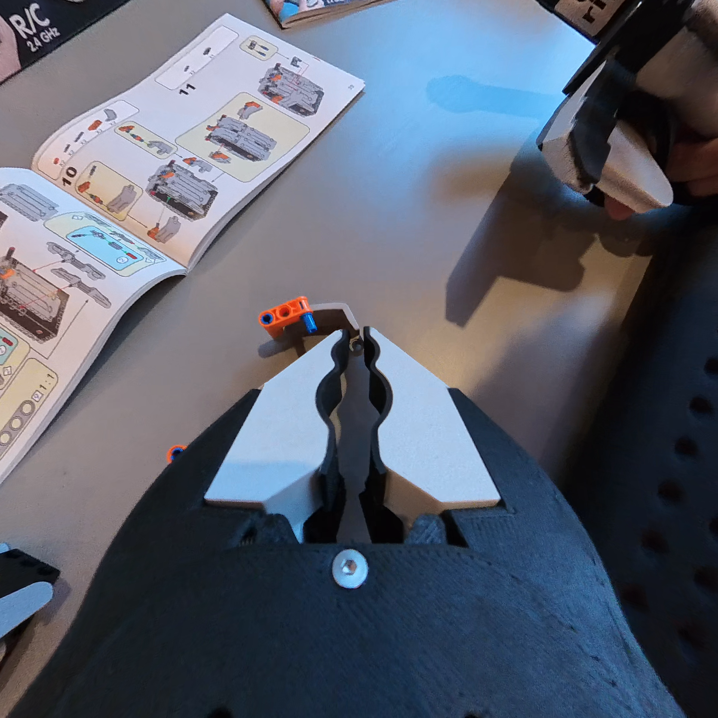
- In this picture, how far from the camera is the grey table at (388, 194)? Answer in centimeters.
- 19 centimeters
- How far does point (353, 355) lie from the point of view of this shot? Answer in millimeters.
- 161 millimeters
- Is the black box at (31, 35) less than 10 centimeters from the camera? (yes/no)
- no
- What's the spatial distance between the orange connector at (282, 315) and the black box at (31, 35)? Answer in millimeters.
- 278 millimeters
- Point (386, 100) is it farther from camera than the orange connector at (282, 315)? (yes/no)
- yes
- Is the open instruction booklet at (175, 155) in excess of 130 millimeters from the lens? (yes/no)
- yes
